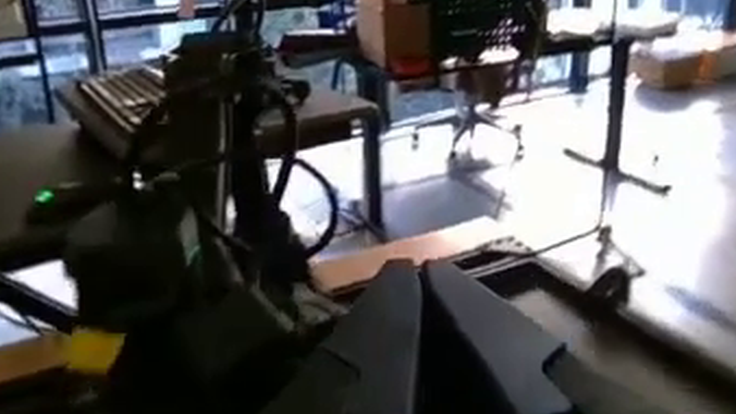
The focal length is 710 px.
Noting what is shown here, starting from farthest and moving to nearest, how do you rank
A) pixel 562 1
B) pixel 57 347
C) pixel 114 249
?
pixel 562 1 > pixel 57 347 > pixel 114 249

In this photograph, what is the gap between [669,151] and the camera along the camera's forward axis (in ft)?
12.71

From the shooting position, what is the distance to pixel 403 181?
366.8cm

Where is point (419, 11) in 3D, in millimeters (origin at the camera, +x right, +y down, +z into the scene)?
(188, -719, 2572)

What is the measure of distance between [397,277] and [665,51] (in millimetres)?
5413

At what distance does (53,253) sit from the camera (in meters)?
1.04

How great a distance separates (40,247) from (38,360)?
0.27m

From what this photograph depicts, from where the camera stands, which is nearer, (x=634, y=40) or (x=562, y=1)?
(x=634, y=40)

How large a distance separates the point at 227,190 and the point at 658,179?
11.185 ft

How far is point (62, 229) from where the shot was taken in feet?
3.44

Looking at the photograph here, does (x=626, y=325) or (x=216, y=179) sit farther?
(x=626, y=325)

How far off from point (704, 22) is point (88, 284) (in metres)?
5.96

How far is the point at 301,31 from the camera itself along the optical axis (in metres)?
2.96

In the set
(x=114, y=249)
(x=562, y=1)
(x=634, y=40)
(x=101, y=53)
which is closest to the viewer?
(x=114, y=249)

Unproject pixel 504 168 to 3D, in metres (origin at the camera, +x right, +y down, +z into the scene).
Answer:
(0.723, -0.207, 3.767)

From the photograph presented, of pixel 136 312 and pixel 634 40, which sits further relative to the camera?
pixel 634 40

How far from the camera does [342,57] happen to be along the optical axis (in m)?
2.84

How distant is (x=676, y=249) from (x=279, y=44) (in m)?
1.81

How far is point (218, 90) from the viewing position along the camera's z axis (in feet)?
1.72

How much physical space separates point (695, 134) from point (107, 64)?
3.28 meters

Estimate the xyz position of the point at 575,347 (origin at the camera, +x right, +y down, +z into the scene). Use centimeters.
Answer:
(23.8, 16.0, 82.0)

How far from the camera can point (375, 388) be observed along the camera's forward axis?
0.07 meters

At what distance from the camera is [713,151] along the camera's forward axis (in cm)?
384.1
